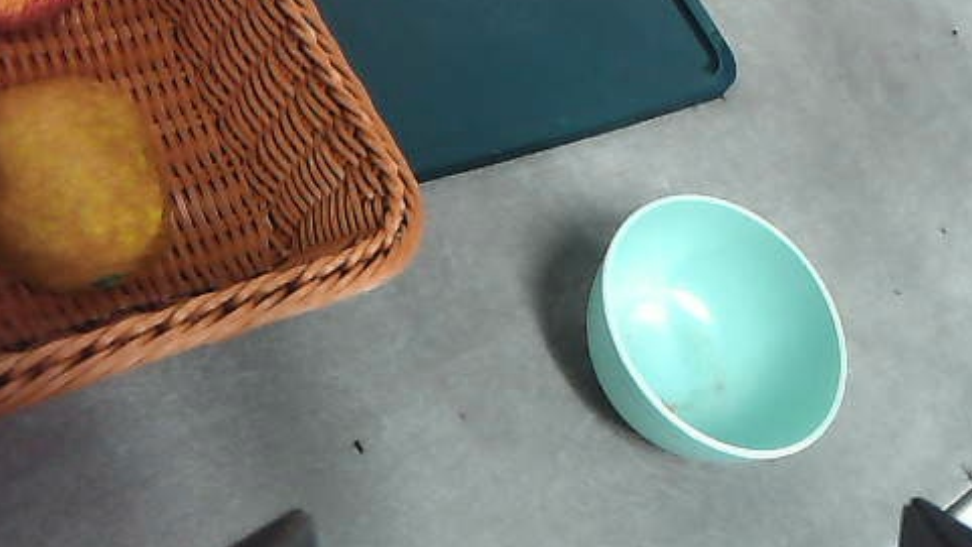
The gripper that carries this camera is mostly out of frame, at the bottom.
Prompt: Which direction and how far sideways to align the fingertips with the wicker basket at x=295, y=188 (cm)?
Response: 12.2 centimeters left

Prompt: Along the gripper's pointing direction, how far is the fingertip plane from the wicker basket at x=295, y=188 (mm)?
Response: 238 millimeters

